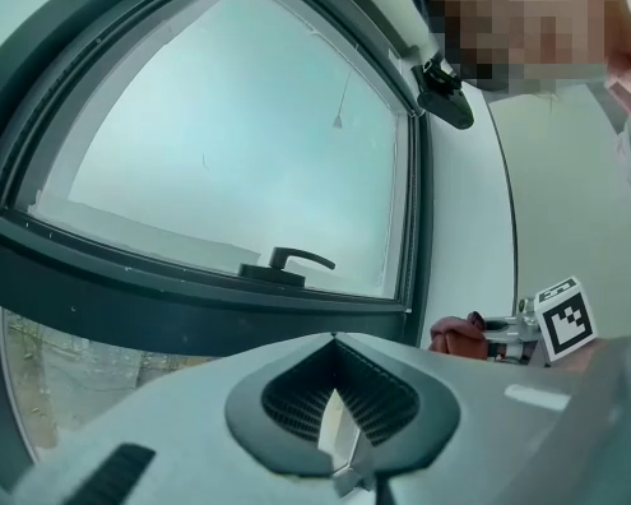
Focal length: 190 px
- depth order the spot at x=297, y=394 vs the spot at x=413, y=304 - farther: the spot at x=413, y=304
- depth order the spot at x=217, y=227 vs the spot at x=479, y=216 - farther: the spot at x=479, y=216
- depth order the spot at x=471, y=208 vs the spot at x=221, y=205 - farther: the spot at x=471, y=208
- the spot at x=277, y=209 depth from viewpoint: 35.2 cm
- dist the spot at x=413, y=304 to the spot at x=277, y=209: 46.9 cm
